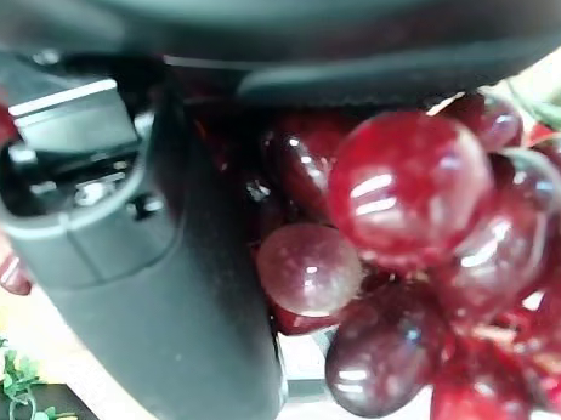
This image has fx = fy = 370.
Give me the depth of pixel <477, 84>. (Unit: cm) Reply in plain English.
Pixel <477, 84> lies at roughly 6.2cm from the camera.
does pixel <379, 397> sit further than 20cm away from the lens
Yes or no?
no
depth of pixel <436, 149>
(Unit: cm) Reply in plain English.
The range from the camera to pixel <436, 149> is 5.5cm.
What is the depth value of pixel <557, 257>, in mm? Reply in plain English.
The depth of pixel <557, 257> is 65mm.
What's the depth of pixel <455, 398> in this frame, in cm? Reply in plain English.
The depth of pixel <455, 398> is 7.1cm.
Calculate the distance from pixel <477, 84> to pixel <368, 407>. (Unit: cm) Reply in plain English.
Between pixel <477, 84> and pixel <368, 407>, the distance is 6.1cm.
